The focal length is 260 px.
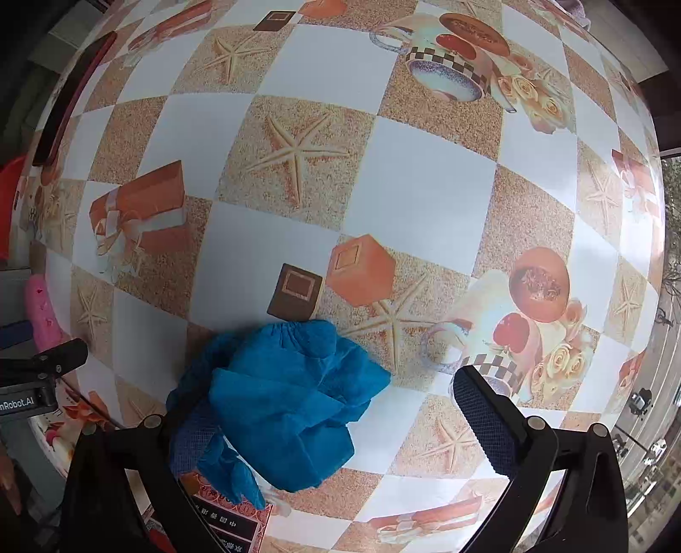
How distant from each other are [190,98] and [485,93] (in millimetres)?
168

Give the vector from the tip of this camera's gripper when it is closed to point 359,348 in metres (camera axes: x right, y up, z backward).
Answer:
(0.006, 0.011, 0.016)

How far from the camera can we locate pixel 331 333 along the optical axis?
0.110 metres

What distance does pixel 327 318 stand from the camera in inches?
4.64

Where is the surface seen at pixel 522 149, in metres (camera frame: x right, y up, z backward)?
(0.099, 0.077, -0.104)

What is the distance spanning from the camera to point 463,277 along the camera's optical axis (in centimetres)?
11.4

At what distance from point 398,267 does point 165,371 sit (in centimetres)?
14.2

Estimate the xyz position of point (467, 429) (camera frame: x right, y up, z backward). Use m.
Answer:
(0.073, -0.082, -0.126)

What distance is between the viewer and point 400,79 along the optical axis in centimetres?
10.0

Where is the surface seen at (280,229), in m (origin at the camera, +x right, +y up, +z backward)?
(-0.028, 0.027, -0.113)

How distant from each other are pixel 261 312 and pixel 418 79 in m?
0.144

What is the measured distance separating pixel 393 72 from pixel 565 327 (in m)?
0.176

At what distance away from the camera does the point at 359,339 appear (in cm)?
11.9

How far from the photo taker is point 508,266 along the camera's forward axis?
113 millimetres

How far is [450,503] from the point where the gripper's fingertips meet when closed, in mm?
148

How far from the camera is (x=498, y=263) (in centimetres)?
11.3

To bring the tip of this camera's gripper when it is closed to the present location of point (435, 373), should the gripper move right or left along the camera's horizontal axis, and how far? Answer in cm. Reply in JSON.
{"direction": "right", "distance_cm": 4.5}

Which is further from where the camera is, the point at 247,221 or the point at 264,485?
the point at 264,485

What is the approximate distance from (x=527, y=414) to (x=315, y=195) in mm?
181

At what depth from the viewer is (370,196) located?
0.110 m

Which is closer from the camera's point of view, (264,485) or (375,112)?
(375,112)

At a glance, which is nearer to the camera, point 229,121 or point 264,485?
point 229,121

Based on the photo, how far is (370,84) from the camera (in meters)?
0.101

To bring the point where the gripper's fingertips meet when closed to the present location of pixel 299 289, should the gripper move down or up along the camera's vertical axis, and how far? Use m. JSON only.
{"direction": "up", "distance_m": 0.037}

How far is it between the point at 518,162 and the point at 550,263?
58 millimetres
